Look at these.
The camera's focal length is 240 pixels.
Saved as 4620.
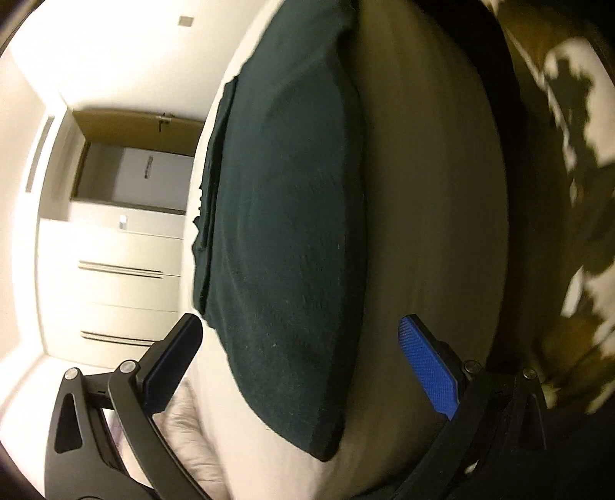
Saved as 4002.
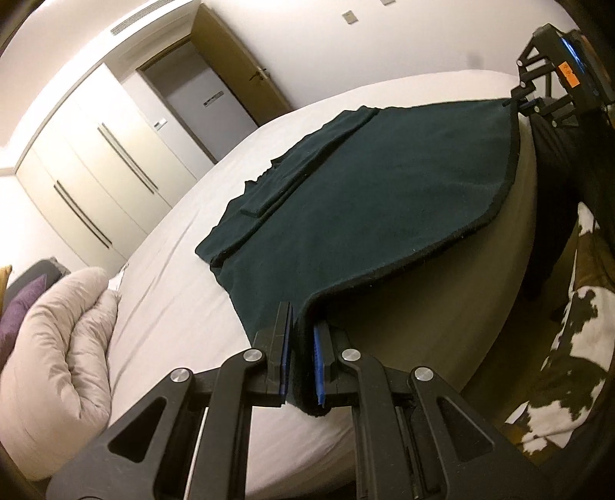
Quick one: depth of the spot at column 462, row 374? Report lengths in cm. about 12.8 cm
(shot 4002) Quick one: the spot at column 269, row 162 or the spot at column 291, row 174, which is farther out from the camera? the spot at column 269, row 162
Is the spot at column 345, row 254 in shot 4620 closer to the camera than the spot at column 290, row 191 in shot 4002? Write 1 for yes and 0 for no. 1
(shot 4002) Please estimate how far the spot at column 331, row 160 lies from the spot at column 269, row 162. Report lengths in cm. about 32.9 cm
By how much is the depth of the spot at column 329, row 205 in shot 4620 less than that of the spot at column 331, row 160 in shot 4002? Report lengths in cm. 30.2 cm
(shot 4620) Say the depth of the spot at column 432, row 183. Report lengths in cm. about 11.1 cm
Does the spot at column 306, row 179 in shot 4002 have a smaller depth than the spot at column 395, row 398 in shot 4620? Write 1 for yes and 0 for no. 0
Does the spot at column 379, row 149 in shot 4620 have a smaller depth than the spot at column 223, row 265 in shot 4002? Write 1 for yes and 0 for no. 1
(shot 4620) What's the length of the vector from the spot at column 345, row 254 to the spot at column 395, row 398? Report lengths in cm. about 9.3 cm
